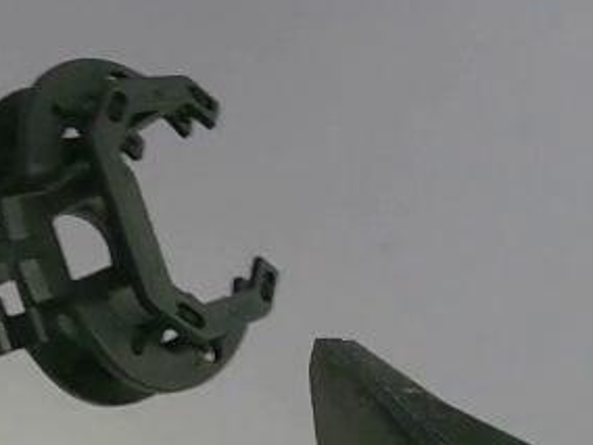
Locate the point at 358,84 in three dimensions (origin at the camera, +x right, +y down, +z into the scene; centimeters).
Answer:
(2.4, -5.5, 34.2)

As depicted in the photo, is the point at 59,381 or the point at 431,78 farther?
the point at 431,78

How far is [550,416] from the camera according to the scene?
513 millimetres

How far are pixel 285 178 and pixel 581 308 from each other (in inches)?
7.17

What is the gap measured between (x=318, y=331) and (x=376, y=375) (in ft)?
1.053

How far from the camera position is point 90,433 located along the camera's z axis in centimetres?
48.9

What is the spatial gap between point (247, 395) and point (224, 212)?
5.63 inches

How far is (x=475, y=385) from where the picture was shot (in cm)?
48.5

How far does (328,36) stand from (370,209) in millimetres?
93

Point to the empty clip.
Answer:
[107, 237]

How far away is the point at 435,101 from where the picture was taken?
0.351 metres

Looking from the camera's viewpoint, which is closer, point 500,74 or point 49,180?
point 49,180

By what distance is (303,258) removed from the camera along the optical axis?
0.404 metres

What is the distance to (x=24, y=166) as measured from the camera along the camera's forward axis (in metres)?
0.212

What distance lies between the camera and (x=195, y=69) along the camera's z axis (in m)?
0.328

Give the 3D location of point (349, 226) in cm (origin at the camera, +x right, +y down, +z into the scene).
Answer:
(2.4, 0.2, 39.3)

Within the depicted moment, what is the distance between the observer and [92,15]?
1.007ft

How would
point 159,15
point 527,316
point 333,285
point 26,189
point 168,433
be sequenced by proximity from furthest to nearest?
point 168,433 > point 527,316 > point 333,285 > point 159,15 > point 26,189
